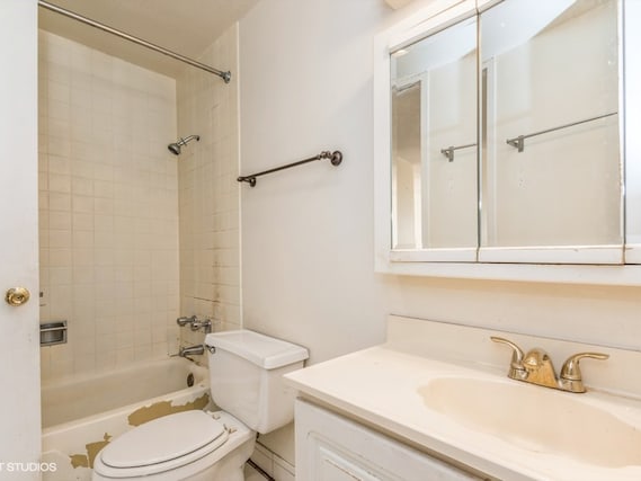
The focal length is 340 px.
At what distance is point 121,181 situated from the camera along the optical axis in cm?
220

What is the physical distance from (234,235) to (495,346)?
1359 mm

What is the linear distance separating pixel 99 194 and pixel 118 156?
28 cm

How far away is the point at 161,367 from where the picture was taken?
2.17 metres

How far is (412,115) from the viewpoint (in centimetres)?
108

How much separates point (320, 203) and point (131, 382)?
5.55 feet

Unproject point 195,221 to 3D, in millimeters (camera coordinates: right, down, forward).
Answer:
(-817, -125, 2231)

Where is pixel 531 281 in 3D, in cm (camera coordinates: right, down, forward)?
(49, 9, 79)

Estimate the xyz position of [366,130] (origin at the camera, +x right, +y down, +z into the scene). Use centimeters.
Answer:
(16, -39, 121)

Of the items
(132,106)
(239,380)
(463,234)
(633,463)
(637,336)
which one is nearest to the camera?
(633,463)

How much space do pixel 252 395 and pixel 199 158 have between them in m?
1.50

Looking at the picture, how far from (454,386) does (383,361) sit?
0.20 meters

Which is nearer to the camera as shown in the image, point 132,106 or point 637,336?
point 637,336

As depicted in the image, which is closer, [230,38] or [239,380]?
[239,380]

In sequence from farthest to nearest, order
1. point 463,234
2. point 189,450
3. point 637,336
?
1. point 189,450
2. point 463,234
3. point 637,336

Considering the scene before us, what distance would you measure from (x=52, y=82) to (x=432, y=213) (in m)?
2.23

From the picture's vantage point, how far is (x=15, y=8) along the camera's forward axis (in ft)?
4.13

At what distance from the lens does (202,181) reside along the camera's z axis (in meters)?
2.15

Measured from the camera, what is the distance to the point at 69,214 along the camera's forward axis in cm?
200

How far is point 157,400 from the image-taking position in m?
1.61

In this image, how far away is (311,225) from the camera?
142cm

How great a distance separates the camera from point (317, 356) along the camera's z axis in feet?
4.51

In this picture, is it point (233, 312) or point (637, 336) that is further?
point (233, 312)
